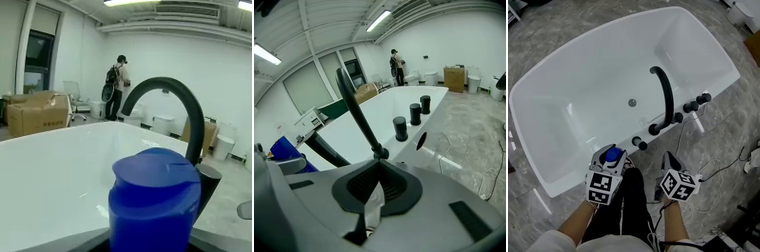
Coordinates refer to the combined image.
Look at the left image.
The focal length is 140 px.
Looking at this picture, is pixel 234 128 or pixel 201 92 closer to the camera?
pixel 234 128

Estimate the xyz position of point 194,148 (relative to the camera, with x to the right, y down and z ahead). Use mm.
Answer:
(105, 32, 202)

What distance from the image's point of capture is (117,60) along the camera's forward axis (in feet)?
12.697

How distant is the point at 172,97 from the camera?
3.317m

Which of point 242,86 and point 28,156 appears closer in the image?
point 28,156

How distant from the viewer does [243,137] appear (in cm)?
247.7

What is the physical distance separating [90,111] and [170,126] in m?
2.070

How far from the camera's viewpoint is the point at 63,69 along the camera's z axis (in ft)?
11.177

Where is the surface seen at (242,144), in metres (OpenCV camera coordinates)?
(2.511, 0.298, 2.492)

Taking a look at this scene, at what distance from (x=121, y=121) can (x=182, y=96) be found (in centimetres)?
370.3

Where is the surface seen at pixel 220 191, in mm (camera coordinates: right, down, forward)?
(1090, 720, 1314)

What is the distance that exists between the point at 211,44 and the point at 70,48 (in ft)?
10.527

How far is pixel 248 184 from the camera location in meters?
1.549

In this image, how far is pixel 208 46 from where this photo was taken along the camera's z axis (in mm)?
2731

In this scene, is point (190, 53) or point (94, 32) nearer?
point (190, 53)

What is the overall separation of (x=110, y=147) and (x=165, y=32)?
329.3 centimetres

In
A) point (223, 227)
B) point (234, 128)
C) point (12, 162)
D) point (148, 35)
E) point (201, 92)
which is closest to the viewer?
point (12, 162)

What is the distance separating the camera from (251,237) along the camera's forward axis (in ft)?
2.212

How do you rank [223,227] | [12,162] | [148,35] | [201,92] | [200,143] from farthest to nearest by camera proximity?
[148,35], [201,92], [223,227], [12,162], [200,143]

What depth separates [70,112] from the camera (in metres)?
2.294

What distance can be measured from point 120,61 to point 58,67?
154.3 centimetres

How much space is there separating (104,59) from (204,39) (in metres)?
2.738

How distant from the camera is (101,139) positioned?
3.389 ft
